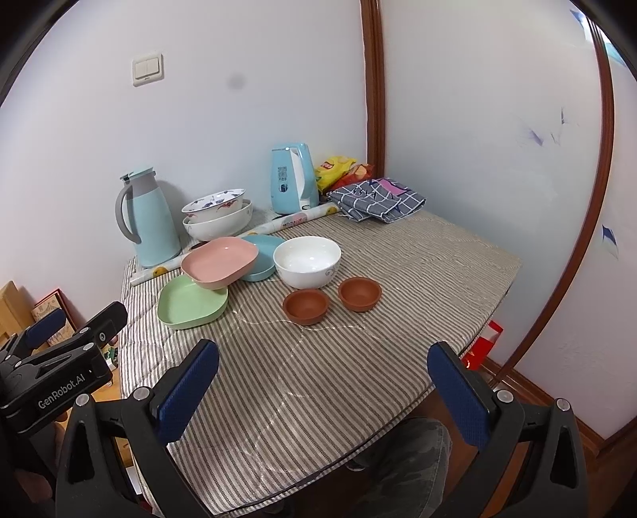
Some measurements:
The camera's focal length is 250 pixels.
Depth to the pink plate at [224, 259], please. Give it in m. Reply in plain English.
0.466m or so.
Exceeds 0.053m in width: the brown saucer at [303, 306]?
yes
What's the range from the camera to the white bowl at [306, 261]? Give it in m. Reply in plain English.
The depth is 0.479m.
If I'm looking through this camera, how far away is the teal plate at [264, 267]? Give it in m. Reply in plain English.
About 0.493m.
